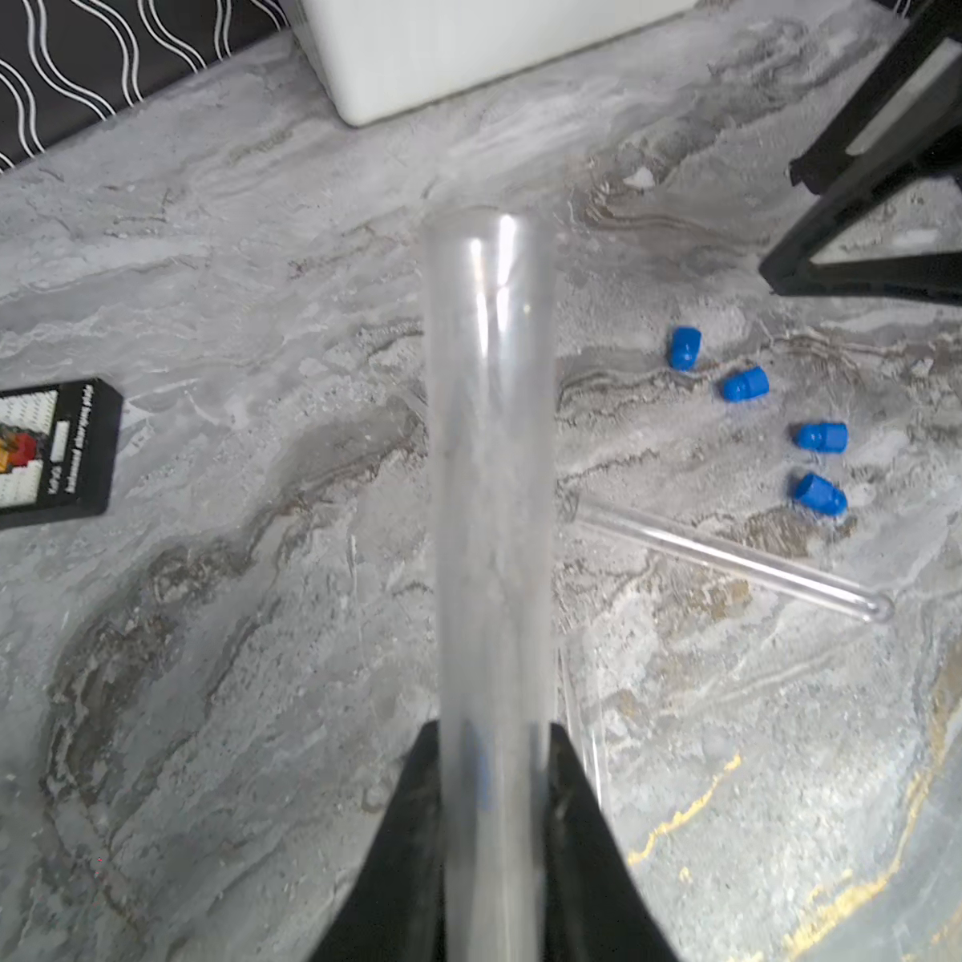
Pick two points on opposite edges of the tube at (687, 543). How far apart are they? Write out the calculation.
Real size: about 16.1 cm
Opposite edges: (564, 501), (892, 613)
Apparent size = sqrt((892 - 564)^2 + (613 - 501)^2) = 347 px
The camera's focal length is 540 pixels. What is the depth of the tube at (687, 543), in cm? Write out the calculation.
Distance from the camera = focal length * real size / apparent size = 540 * 16.1 / 347 = 25.1 cm
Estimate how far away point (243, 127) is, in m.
0.398
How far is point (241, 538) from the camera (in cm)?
27.1
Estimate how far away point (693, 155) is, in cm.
37.9
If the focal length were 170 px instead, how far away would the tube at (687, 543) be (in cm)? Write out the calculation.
Distance from the camera = focal length * real size / apparent size = 170 * 16.1 / 347 = 7.9 cm
